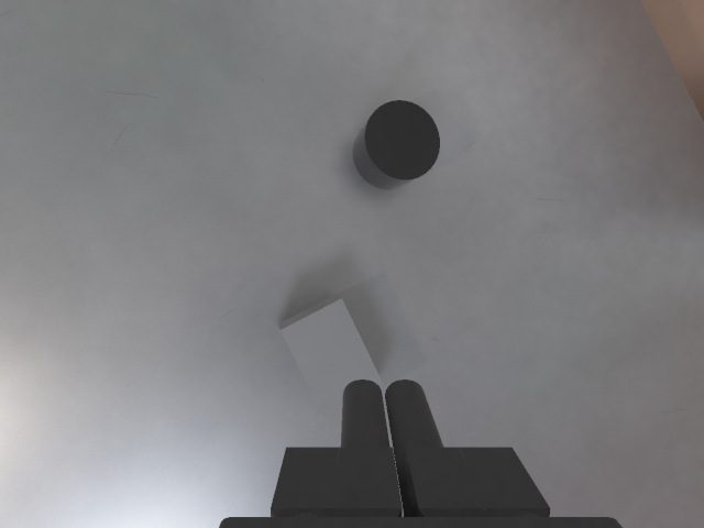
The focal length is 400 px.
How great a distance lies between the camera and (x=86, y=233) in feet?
0.639

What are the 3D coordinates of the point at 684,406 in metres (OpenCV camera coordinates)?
(0.234, 0.100, 0.281)

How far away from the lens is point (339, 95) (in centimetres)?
22.6

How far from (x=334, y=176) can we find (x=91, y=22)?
0.141 metres

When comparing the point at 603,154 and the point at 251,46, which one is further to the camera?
the point at 603,154

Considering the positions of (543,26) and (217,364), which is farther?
(543,26)

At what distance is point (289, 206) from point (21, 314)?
137 mm

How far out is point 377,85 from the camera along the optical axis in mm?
231

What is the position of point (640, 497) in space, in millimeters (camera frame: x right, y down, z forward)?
(196, 158, 271)

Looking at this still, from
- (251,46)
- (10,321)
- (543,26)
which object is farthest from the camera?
(543,26)

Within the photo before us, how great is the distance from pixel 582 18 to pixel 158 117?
274 millimetres

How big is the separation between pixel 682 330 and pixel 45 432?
1.283 feet

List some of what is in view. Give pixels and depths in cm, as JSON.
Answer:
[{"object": "cylinder", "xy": [396, 145], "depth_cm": 20.6}, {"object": "block", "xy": [329, 354], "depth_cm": 19.9}]

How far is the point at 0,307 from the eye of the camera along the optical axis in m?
0.186

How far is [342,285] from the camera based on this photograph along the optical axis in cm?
22.4

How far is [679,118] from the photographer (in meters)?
0.284

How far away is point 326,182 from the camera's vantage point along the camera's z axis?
223 mm

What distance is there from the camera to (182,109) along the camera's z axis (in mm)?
206
